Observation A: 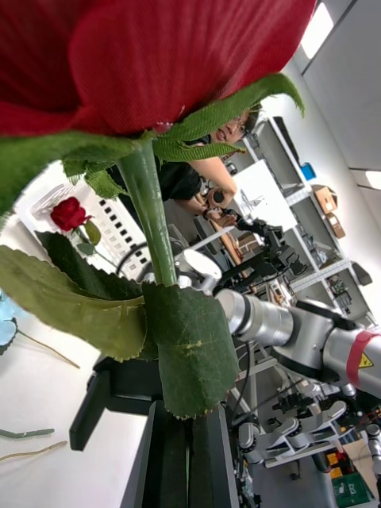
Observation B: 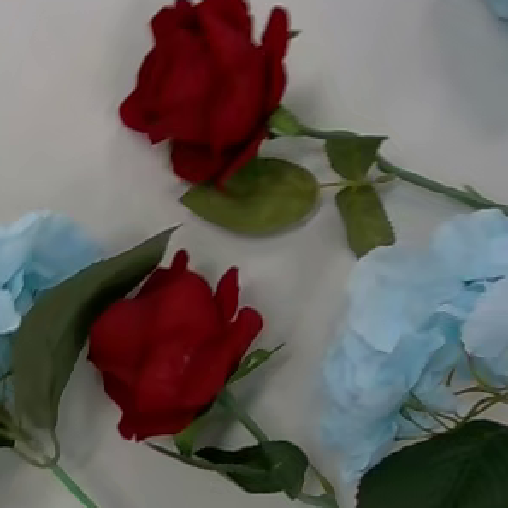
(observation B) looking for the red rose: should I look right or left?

left

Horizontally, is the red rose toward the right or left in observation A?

left

